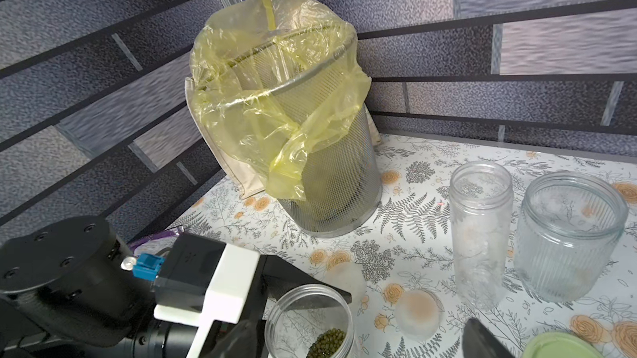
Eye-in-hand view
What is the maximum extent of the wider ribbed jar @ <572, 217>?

approximately 13.7 cm

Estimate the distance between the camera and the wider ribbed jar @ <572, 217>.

approximately 24.9 cm

